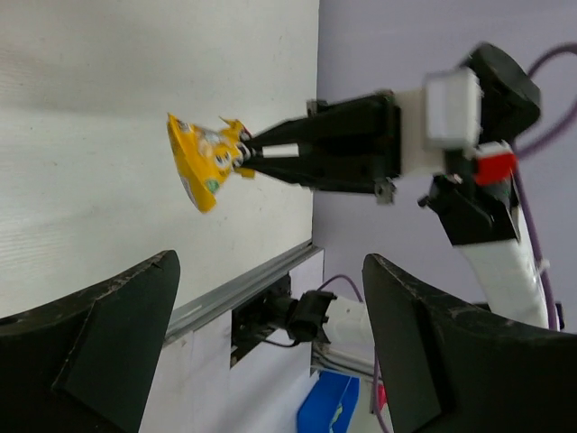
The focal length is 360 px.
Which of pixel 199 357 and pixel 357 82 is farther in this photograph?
pixel 357 82

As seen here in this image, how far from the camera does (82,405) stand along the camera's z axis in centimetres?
8.0

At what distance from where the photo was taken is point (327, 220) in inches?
35.20

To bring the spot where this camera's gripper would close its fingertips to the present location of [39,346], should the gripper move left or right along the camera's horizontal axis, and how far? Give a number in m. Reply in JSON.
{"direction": "left", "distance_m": 0.041}

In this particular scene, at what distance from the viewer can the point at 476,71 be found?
248 millimetres

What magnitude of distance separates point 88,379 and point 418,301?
0.083m

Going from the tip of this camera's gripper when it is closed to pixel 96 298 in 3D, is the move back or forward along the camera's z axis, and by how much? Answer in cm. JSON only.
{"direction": "back", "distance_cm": 5.6}

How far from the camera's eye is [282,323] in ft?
2.114

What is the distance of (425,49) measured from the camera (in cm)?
72.1

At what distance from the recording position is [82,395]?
8.0cm

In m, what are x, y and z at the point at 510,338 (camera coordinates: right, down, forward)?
(0.037, 0.019, 0.056)

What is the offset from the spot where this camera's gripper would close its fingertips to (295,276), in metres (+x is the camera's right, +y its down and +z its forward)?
(0.036, 0.110, 0.644)

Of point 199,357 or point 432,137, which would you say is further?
point 199,357

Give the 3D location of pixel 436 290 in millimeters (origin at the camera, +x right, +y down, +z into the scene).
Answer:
(44, 20, 100)

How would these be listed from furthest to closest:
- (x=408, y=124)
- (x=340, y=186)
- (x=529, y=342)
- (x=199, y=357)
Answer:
1. (x=199, y=357)
2. (x=340, y=186)
3. (x=408, y=124)
4. (x=529, y=342)

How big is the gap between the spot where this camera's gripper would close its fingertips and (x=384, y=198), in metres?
0.136

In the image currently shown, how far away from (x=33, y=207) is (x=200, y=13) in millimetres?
313

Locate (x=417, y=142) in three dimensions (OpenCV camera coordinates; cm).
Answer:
(9.0, -5.1, 23.3)

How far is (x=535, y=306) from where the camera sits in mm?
368

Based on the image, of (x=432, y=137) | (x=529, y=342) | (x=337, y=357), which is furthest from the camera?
(x=337, y=357)

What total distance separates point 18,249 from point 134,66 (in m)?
0.215

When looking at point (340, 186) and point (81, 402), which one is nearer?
point (81, 402)

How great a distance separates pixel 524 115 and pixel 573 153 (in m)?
0.526

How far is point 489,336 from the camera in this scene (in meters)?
0.060

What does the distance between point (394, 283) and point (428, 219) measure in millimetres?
744

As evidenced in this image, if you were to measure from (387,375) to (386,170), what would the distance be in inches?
6.23

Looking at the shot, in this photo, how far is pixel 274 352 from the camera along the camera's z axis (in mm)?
766
